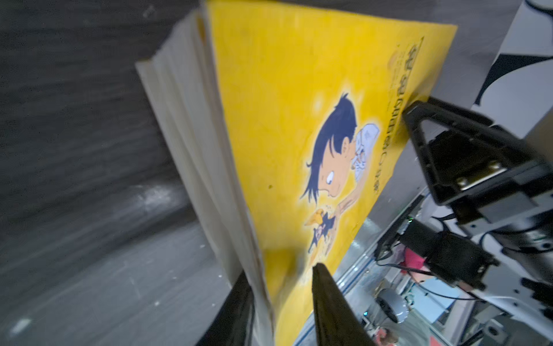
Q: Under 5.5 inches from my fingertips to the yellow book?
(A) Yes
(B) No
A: A
